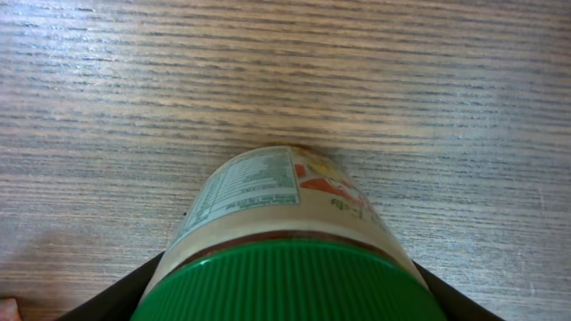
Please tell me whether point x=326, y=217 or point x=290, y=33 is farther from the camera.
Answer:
point x=290, y=33
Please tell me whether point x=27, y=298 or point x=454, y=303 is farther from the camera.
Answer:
point x=27, y=298
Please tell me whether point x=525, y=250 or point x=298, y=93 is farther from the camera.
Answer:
point x=525, y=250
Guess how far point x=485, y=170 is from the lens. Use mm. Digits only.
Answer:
115
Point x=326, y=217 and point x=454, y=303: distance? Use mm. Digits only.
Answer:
33
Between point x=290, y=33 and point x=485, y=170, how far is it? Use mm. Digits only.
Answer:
93
